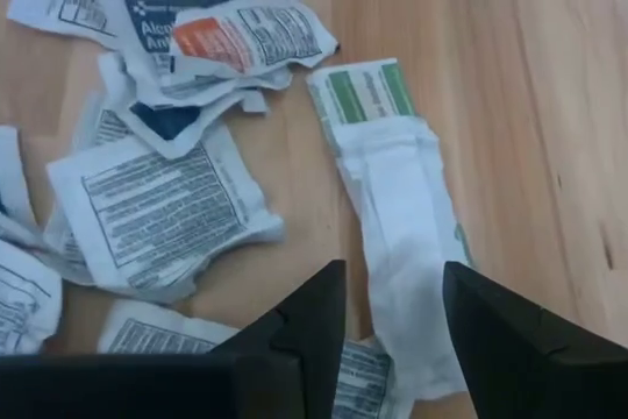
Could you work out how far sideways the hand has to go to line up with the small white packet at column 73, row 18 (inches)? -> 4.2 inches left to line up with the small white packet at column 73, row 18.
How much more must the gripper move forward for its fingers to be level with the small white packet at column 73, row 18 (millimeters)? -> It's 45 millimeters.
